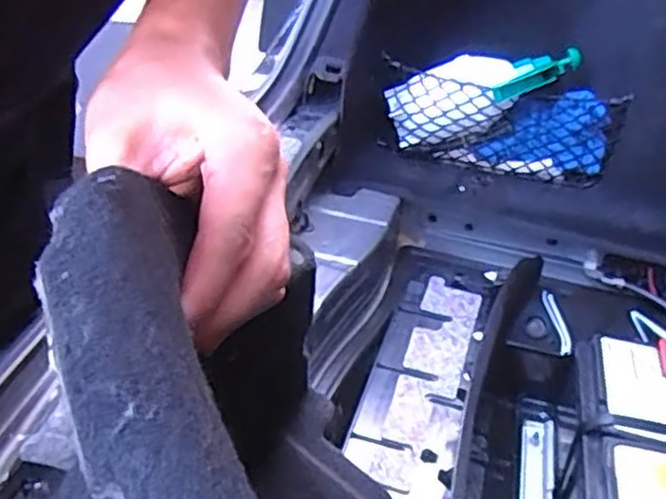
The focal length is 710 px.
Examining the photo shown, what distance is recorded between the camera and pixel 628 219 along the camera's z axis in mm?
1048

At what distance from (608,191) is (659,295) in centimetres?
17.2

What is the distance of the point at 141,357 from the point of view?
0.145m

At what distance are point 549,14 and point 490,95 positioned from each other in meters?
0.139

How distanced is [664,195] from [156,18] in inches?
34.68

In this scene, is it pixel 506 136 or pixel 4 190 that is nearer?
pixel 4 190

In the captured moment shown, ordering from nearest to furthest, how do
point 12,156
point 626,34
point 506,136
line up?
point 12,156 → point 626,34 → point 506,136

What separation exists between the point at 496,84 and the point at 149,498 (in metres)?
1.029

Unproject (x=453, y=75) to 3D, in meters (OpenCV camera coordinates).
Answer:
(0.179, -0.257, 1.050)

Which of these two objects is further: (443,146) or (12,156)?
(443,146)

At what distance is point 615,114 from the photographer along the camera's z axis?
1025 millimetres

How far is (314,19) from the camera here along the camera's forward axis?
972 millimetres

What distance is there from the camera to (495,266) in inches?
43.78

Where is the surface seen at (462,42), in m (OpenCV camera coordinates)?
(0.191, -0.305, 1.044)

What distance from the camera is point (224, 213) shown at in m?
0.271

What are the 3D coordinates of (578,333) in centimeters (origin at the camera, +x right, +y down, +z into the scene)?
(36.5, 12.5, 105.7)

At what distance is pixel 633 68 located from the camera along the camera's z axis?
0.982m

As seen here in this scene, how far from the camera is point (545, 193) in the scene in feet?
3.603

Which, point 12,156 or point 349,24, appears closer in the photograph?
point 12,156

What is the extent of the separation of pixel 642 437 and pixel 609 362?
12.4cm

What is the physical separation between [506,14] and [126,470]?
3.338 ft

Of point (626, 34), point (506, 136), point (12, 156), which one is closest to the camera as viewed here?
point (12, 156)

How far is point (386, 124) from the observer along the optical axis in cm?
110.1
